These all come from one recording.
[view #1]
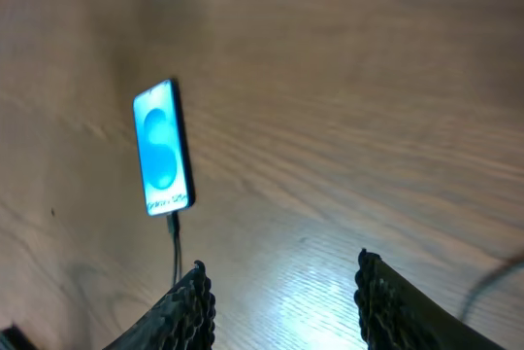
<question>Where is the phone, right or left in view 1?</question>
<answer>Left.</answer>
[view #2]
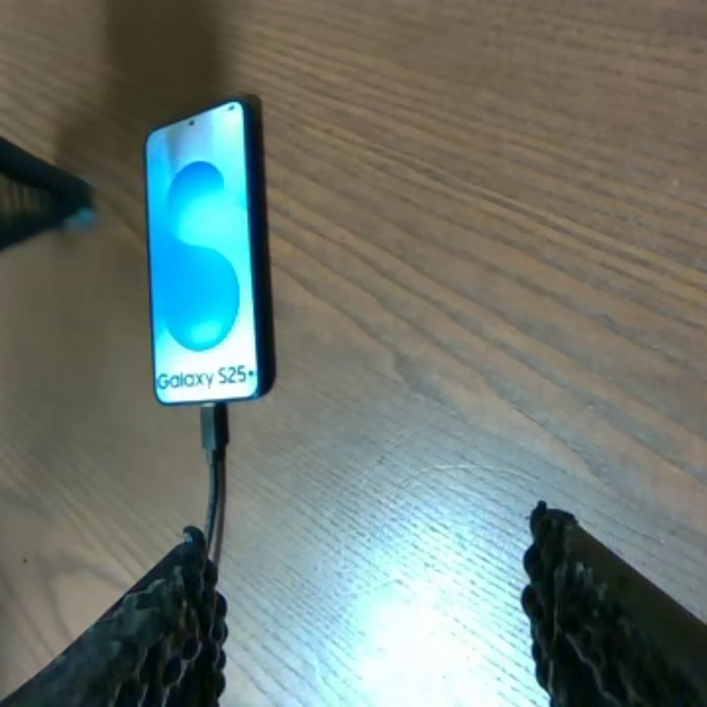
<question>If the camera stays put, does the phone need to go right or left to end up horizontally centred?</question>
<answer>Right.</answer>
